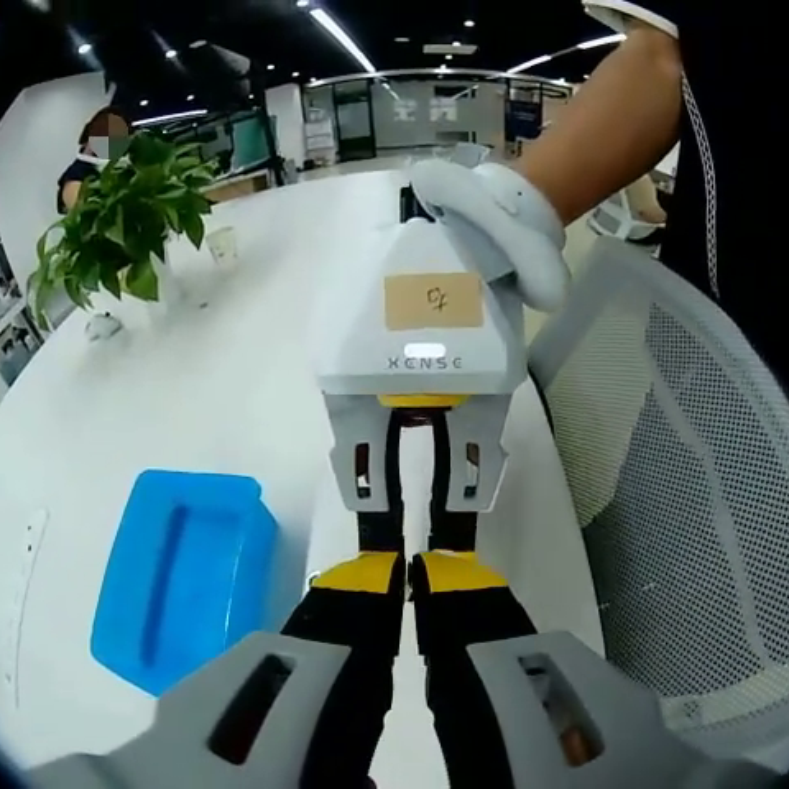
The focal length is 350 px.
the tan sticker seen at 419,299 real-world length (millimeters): 25
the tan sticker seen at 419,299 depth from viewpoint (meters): 0.086
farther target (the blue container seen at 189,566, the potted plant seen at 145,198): potted plant
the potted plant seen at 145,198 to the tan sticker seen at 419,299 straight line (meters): 0.542
